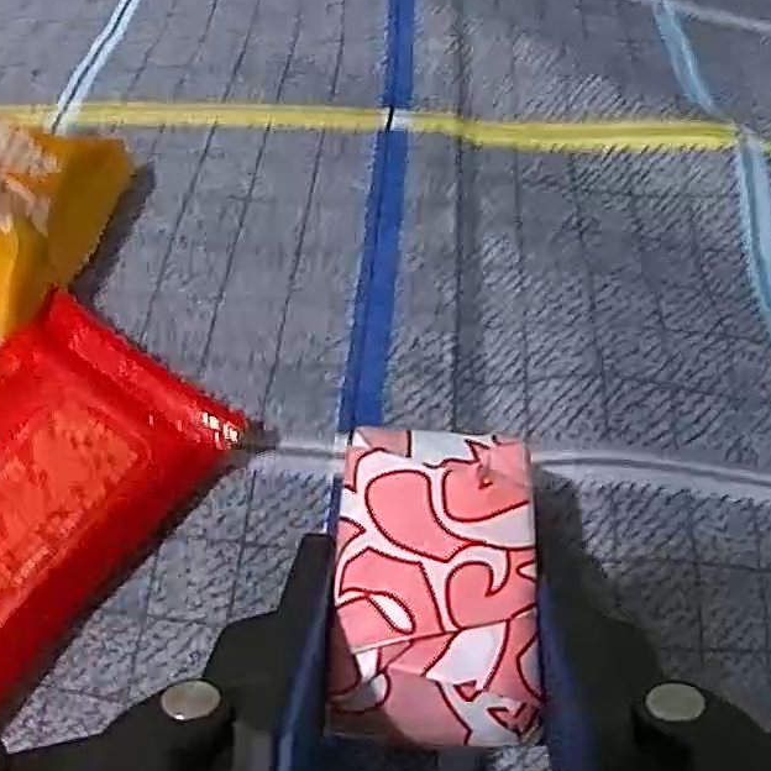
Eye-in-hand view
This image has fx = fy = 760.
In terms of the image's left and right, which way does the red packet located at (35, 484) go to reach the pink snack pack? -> Right
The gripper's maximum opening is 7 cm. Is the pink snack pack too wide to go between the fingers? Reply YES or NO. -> NO
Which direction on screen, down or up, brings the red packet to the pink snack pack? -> Down
